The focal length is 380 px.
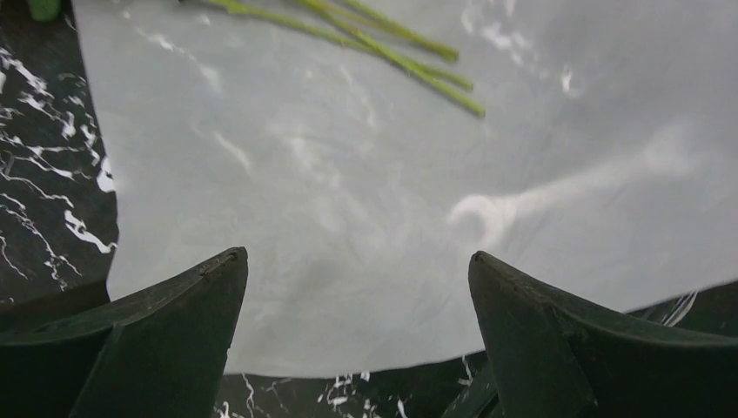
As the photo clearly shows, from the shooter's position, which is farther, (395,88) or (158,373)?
(395,88)

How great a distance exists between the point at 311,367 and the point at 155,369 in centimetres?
26.3

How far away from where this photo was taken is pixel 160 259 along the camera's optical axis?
329 mm

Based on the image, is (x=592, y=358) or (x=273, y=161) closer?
(x=592, y=358)

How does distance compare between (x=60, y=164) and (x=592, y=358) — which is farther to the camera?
(x=60, y=164)

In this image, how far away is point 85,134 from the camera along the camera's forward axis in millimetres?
331

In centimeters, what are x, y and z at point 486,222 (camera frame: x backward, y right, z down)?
(-32.4, 10.7, 0.8)

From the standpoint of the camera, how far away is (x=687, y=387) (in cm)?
5.2

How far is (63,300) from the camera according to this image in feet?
1.083

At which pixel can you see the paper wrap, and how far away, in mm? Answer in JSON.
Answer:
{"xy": [348, 218], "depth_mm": 328}

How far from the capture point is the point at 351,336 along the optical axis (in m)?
0.328

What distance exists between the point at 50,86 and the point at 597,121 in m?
0.486

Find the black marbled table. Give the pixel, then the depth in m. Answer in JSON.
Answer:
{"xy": [43, 218], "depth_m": 0.331}

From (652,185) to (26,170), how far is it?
55.2 centimetres

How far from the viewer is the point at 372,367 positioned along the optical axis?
1.075 feet

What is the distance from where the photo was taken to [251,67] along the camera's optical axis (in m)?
0.330

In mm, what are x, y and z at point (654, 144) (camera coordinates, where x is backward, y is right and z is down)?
(-324, 255, -59)

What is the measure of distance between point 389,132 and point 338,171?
0.056 metres

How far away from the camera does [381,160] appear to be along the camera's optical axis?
328 mm
